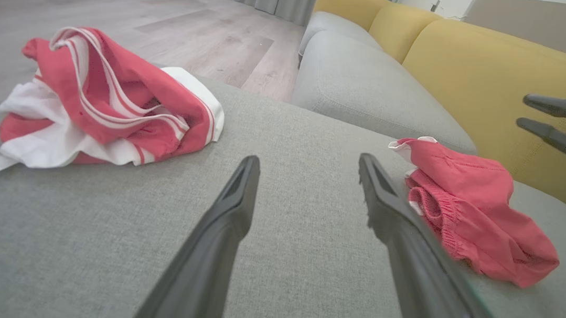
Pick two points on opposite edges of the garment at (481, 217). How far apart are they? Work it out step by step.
Real span ≈ 19.5 cm
Opposite edges: (420, 138), (533, 284)
Span in pixels = sqrt((533 - 420)^2 + (284 - 138)^2) = 185 px
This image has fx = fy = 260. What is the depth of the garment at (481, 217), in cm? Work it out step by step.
Distance = focal length * real span / span in pixels = 260 * 19.5 / 185 = 27.4 cm
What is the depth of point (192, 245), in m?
0.066
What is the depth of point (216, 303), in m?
0.061
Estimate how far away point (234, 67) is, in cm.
151.2
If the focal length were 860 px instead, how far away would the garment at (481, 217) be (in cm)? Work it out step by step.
Distance = focal length * real span / span in pixels = 860 * 19.5 / 185 = 90.6 cm
